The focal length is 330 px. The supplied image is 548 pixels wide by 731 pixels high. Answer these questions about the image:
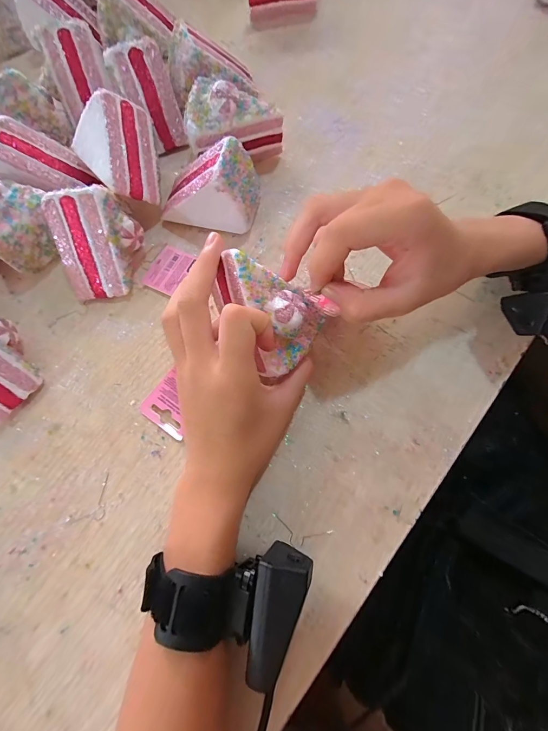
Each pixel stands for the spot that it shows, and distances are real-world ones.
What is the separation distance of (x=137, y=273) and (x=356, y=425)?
0.235 meters

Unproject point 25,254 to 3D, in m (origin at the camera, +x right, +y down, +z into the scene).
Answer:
(-0.216, -0.097, 0.272)

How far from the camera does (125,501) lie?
0.819 feet

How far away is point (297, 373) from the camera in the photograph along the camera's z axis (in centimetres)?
23.6

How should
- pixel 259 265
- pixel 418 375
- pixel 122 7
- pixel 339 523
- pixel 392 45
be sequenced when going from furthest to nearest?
pixel 392 45 > pixel 122 7 > pixel 418 375 > pixel 339 523 > pixel 259 265

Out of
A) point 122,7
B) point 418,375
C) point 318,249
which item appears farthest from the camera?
point 122,7

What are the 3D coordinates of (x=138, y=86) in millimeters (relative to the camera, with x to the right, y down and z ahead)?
(-131, -270, 296)

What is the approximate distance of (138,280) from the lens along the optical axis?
0.959ft

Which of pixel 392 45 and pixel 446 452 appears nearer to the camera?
pixel 446 452

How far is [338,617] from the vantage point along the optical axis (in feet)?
0.761

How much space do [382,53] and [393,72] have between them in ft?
0.122

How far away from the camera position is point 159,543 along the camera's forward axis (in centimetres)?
24.0

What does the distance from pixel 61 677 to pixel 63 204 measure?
33.4cm

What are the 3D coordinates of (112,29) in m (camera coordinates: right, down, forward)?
(-0.176, -0.366, 0.329)

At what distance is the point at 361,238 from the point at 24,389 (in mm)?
278

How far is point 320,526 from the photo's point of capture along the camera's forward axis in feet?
0.806

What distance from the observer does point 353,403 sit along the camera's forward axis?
0.267 meters

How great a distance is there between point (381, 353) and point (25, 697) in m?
0.344

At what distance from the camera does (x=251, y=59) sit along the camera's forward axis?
35.5cm

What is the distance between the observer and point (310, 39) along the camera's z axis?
1.221ft

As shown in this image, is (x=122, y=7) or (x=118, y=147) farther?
(x=122, y=7)

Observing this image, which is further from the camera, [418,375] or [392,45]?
[392,45]

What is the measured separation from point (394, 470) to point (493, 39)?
1.614ft
